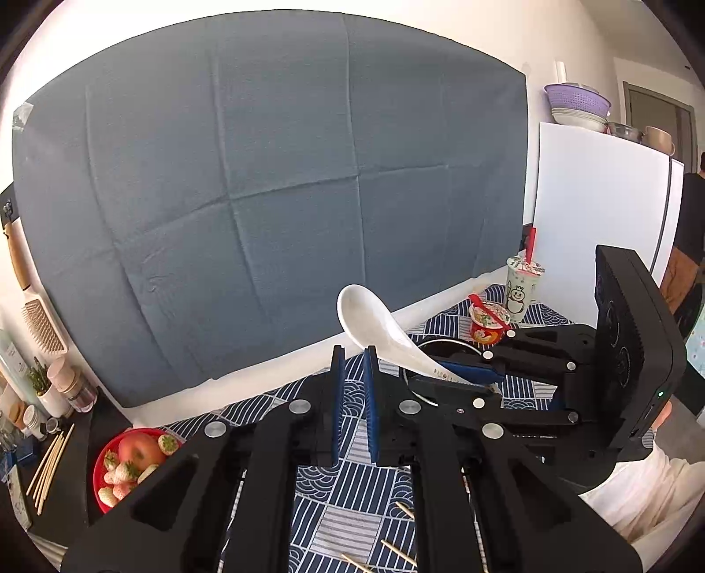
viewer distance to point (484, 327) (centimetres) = 48
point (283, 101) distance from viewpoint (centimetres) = 31
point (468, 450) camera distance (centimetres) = 6
